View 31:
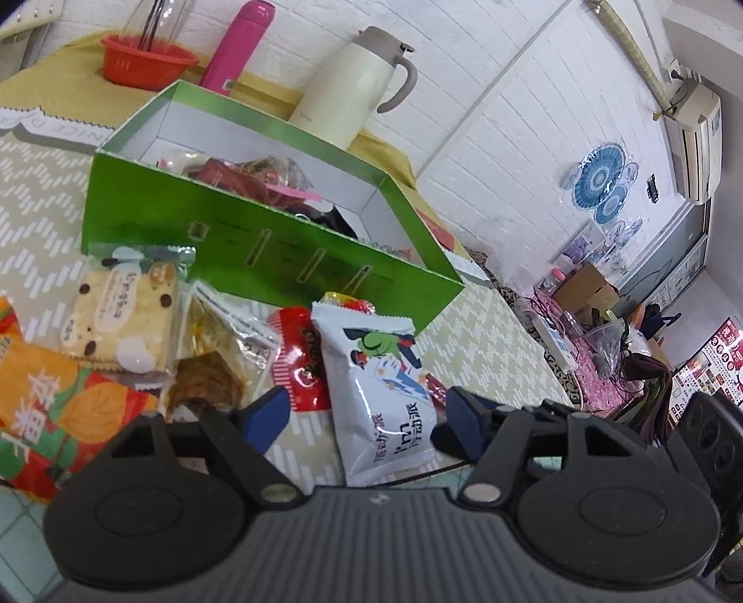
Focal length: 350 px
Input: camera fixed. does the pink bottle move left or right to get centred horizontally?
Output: right
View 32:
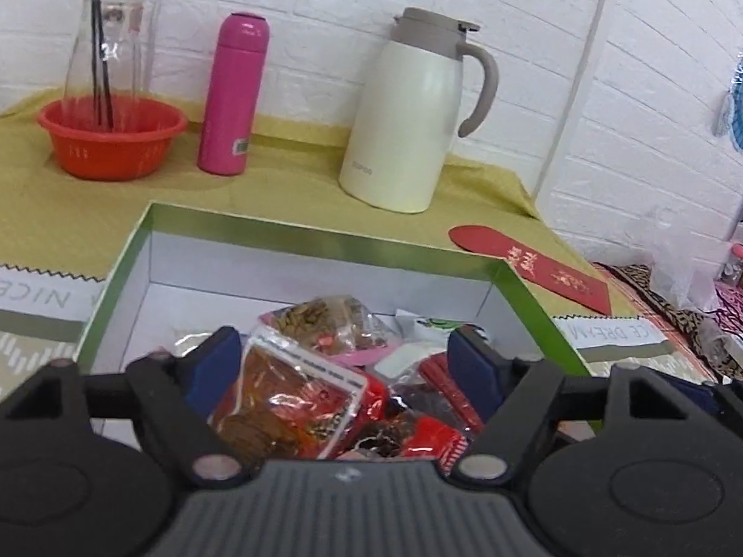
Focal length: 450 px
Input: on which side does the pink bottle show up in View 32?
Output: left
